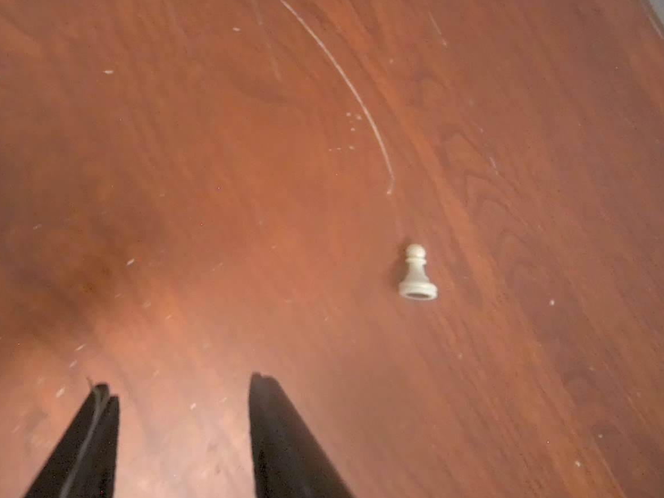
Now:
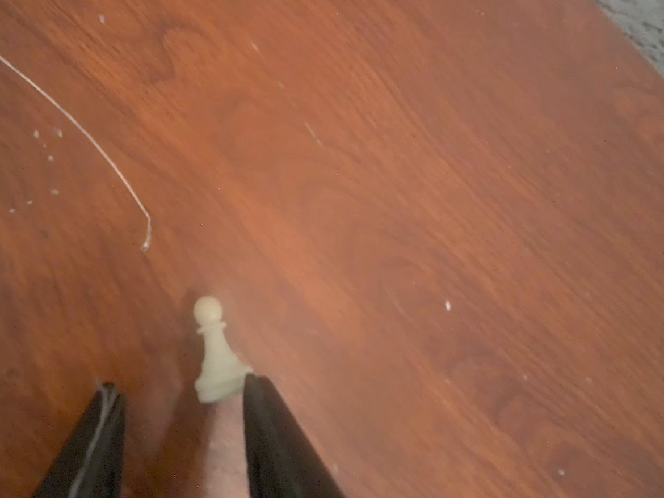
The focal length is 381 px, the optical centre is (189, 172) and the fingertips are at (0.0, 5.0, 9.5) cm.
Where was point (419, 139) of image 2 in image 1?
[561, 194]
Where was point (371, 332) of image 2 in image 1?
[499, 294]
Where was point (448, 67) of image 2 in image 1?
[595, 155]
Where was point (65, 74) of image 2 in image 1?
[368, 86]
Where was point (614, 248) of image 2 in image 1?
out of view
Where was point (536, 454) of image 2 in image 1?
[585, 416]
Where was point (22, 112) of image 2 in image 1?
[344, 100]
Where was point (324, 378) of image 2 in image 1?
[466, 306]
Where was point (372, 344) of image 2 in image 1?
[498, 300]
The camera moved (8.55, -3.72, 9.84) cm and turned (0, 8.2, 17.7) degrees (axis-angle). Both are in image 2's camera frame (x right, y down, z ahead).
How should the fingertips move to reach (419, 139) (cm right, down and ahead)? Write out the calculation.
Same point in image 1: (561, 194)
Lens distortion: small, but non-square pixels can throw off triangulation
Depth ≈ 15.3 cm
Right of the camera = (x - centre x) · depth / focal length = (419 - 189) · 15.3 / 381 = 9.2 cm
Down from the camera = (y - centre y) · depth / focal length = (139 - 172) · 15.3 / 381 = -1.3 cm
Offset = (right, down, depth) - fingertips = (9.2, -1.3, 15.3) - (0.0, 5.0, 9.5) = (9.2, -6.3, 5.8) cm
Is that point where the fingertips would close? no
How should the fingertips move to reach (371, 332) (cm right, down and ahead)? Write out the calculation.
Same point in image 1: (499, 294)
Lens distortion: small
With the camera's turn undone = (499, 294) rotated by (0, -8.2, -17.7) degrees = (437, 200)
Parallax in y = 200 - 332 = -132 px
Pixels from centre = 200 - 172 = 28 px
Depth = (focal length · move down - pixels from centre · move ahead) / parallax = (381 · (-3.72) - 28 · 9.84) / (-132) = (-1417.32 - 275.52) / (-132) = -1692.84 / (-132) = 12.8 cm
Right of the camera ≈ 6.2 cm
Down from the camera ≈ 5.1 cm
Offset = (right, down, depth) - fingertips = (6.2, 5.1, 12.8) - (0.0, 5.0, 9.5) = (6.2, 0.1, 3.3) cm
Is that point where the fingertips would close? no
